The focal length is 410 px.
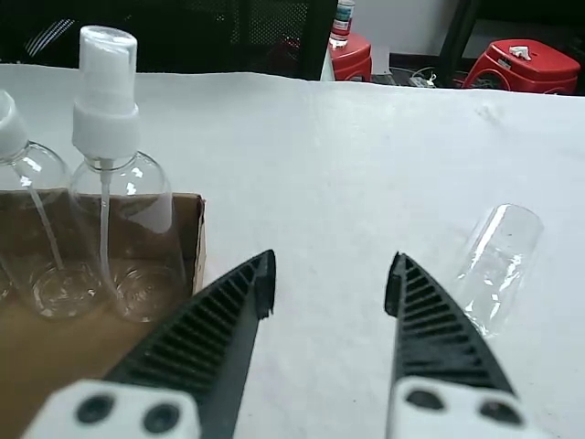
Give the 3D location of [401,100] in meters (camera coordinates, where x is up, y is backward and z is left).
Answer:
(0.122, -0.419, -0.103)

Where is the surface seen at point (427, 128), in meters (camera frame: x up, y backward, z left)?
(0.087, -0.395, -0.121)

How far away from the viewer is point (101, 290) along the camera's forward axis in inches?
8.87

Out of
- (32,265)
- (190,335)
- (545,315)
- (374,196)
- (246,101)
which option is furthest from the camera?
(246,101)

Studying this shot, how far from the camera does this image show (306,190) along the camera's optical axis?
32.0 centimetres

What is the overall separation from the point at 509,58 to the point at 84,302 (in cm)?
111.6

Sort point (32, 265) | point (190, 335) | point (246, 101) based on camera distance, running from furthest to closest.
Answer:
1. point (246, 101)
2. point (32, 265)
3. point (190, 335)

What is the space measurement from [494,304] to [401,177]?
127mm

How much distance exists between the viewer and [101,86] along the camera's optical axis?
0.13 meters

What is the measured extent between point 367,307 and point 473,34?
1.42 m

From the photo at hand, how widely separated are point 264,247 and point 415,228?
0.11 metres

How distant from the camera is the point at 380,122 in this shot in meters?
0.40

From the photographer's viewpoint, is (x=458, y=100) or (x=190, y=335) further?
(x=458, y=100)

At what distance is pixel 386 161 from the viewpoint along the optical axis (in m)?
0.36

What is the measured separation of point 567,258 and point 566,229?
0.109 feet

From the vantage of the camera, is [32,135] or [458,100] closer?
[32,135]

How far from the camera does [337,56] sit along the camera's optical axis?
1.07m

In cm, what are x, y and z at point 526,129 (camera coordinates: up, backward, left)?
(9.0, -41.0, -22.4)

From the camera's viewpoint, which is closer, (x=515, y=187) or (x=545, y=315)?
(x=545, y=315)

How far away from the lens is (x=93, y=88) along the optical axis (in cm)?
13.5

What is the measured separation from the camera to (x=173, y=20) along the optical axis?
0.48 meters

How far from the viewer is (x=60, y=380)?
0.20m

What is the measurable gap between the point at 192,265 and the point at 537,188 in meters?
0.29
